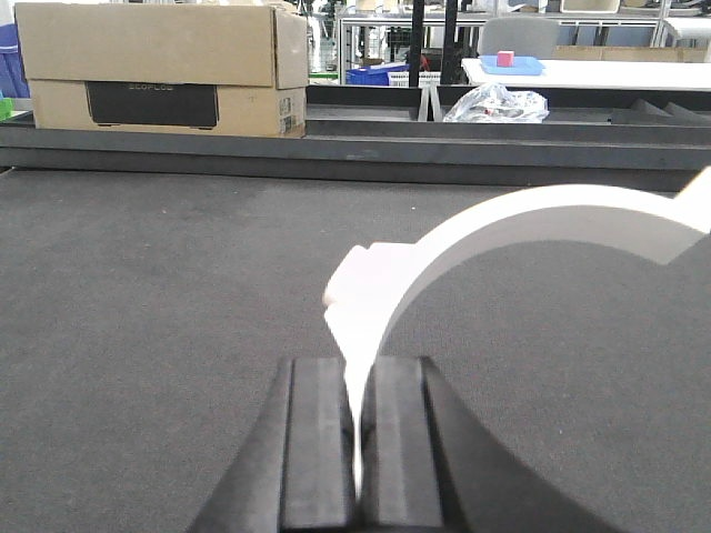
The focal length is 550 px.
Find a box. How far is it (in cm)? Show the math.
Position in the image: (124, 67)
Edges: (25, 66), (307, 71)
Size in pixels = sqrt((307 - 25)^2 + (71 - 66)^2) = 282 px
Physical size: about 53.1 cm
Depth = focal length * physical size / size in pixels = 550 * 53.1 / 282 = 103.6 cm
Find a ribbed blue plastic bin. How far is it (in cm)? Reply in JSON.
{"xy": [13, 86], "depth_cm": 171.8}
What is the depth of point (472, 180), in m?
1.006
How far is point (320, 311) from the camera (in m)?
0.649
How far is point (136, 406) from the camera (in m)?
0.510
